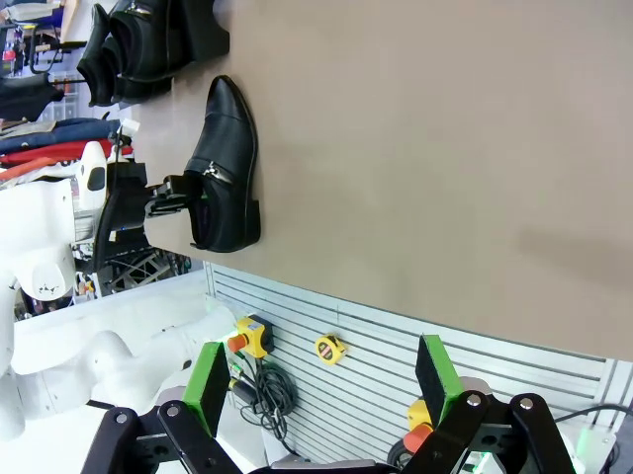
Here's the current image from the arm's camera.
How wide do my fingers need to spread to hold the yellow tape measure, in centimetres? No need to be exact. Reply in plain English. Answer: The width of the yellow tape measure is 6 centimetres.
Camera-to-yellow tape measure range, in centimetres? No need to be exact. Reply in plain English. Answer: The range from the camera to the yellow tape measure is 68 centimetres.
